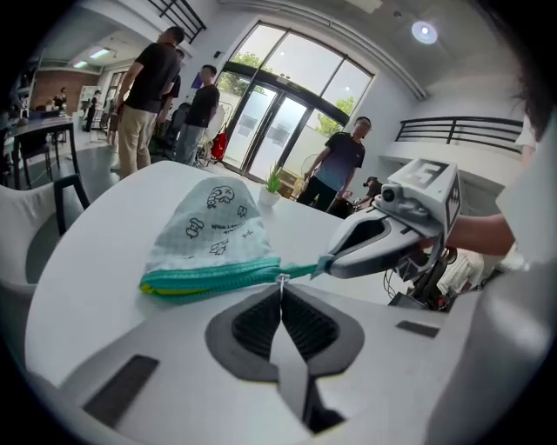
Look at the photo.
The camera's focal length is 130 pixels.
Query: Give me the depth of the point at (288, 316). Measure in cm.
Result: 9.1 cm.
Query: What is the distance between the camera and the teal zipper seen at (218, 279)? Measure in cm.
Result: 13.3 cm.
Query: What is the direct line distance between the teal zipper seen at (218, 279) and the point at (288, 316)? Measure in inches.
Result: 3.4 in.
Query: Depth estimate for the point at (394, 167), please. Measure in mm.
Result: 2836 mm.
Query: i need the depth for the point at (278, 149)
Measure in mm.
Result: 3066 mm.
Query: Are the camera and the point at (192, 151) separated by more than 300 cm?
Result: No.
